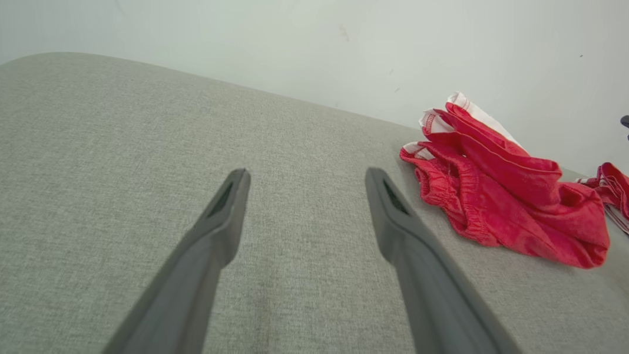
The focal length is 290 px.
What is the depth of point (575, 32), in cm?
60.3
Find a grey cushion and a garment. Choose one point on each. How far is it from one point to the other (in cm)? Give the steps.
Grey cushion: at (71, 165), depth ≈ 20.5 cm
Garment: at (500, 189), depth ≈ 25.4 cm
Difference across the image ≈ 34.8 cm
Depth difference = 25.4 - 20.5 = 4.9 cm
Total distance = √(difference across the image² + depth difference²) = √(34.8² + 4.9²) = 35.1 cm
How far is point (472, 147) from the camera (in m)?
0.267
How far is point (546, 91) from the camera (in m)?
0.675
